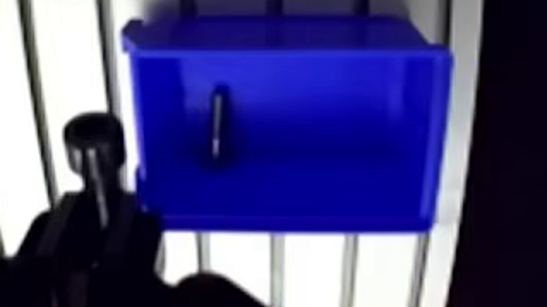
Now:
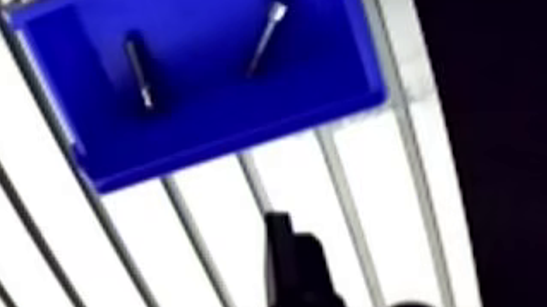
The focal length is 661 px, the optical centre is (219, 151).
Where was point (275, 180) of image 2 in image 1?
[295, 252]
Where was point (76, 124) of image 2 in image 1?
[146, 151]
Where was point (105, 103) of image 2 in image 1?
[175, 140]
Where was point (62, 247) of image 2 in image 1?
hidden
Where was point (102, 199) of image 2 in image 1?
hidden
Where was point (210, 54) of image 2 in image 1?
[283, 127]
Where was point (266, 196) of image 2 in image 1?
[281, 261]
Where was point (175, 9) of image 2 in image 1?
[269, 79]
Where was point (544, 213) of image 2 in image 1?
out of view
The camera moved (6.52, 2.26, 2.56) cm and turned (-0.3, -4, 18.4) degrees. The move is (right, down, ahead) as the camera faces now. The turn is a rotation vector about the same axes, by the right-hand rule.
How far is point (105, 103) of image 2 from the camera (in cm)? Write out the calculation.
Same point in image 1: (175, 140)
Lens distortion: small
With the camera's turn undone = (175, 140) rotated by (0.3, 4, -18.4) degrees = (219, 144)
Parallax in x = 219 - 105 = 114 px
Pixels from centre = 219 - 219 = 0 px
Depth = (focal length · move right - pixels from centre · move ahead) / parallax = (661 · 6.52 - 0 · 2.56) / 114 = (4309.72 - 0) / 114 = 4309.72 / 114 = 37.8 cm
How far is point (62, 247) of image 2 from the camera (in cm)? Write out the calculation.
Same point in image 1: hidden, so can't triangulate
Depth by eye ≈ 43.1 cm
